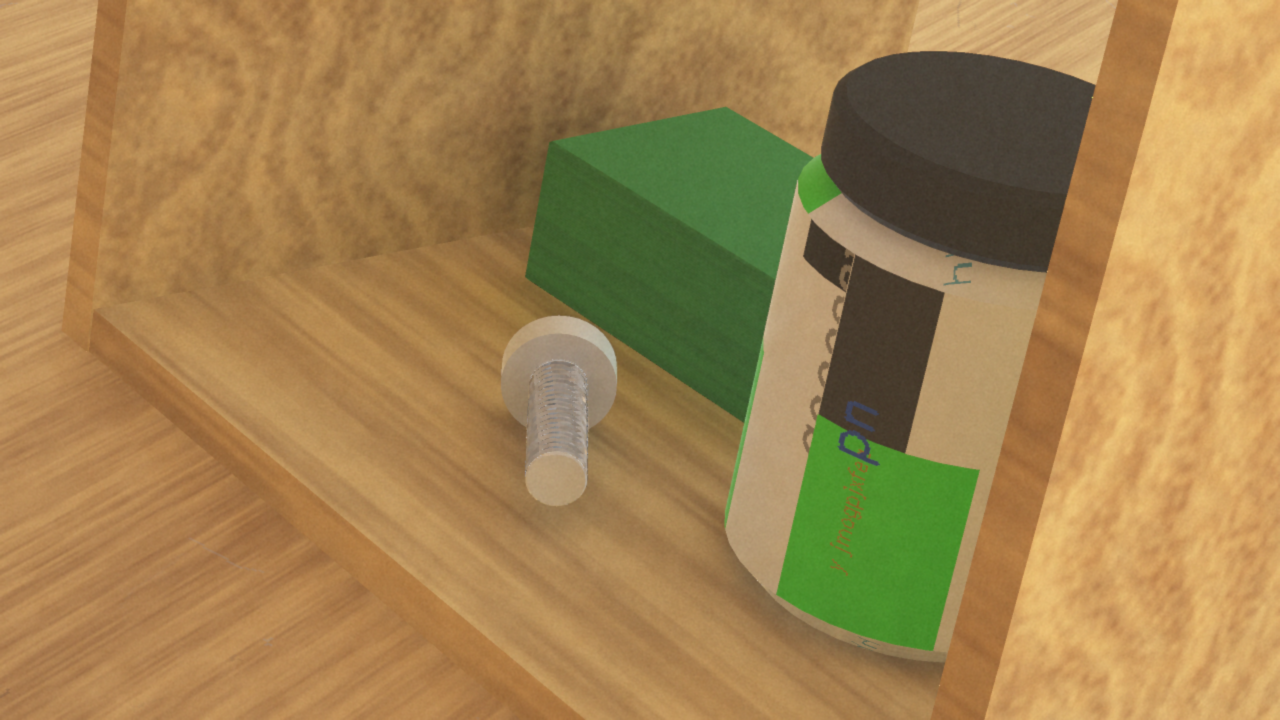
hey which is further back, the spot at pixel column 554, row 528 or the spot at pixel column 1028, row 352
The more distant is the spot at pixel column 554, row 528.
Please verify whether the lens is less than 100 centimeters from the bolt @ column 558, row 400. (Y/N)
Y
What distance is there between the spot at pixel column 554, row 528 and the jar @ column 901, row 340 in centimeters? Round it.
It's about 9 centimeters.
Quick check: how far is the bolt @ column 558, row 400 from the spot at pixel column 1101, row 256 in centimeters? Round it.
Roughly 19 centimeters.
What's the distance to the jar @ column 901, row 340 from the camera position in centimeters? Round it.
Looks like 57 centimeters.
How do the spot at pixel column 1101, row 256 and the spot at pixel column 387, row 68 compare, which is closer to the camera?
Should be the spot at pixel column 1101, row 256.
